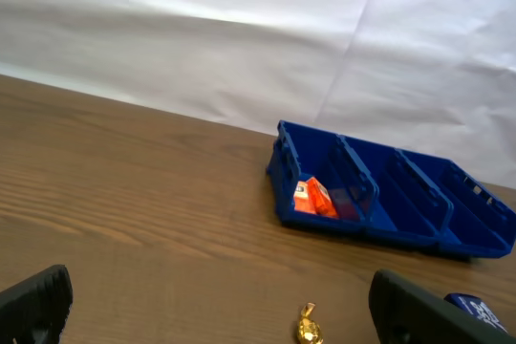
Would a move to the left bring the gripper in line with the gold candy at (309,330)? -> no
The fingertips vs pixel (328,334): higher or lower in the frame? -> higher
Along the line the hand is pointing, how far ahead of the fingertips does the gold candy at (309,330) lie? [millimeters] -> 111
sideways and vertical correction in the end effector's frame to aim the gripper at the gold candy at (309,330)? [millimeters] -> right by 75; down by 166
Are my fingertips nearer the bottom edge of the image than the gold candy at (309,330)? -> no
